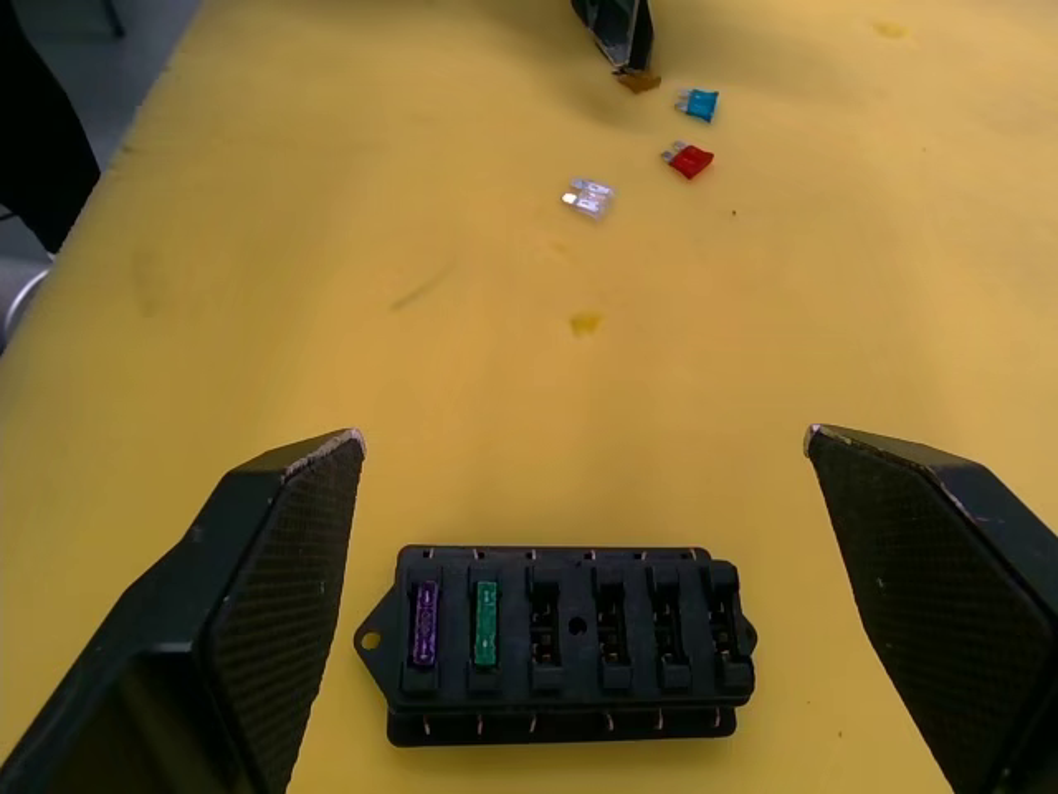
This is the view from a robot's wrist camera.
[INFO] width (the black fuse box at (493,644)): 4.9 centimeters
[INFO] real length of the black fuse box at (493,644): 10.6 centimeters
